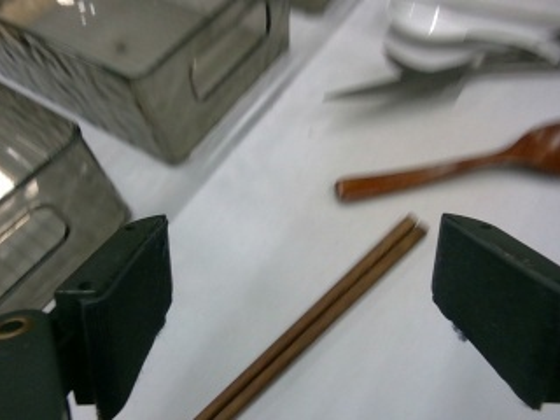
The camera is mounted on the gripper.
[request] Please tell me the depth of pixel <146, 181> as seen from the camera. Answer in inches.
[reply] 10.0
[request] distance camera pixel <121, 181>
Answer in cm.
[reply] 25.5
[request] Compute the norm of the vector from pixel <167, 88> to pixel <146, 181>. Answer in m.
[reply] 0.070
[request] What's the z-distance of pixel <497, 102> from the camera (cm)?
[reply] 27.3
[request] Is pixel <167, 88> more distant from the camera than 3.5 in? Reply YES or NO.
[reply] YES
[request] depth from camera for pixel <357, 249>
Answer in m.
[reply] 0.221
